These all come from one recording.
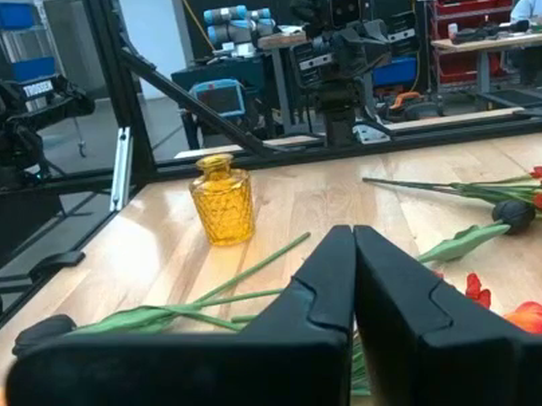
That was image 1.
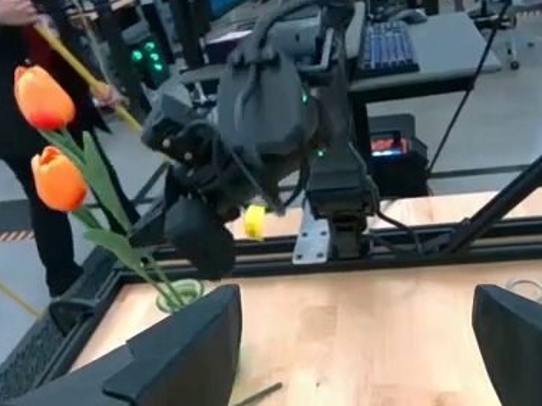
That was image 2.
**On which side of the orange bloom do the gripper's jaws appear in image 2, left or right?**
right

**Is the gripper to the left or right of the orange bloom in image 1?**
left

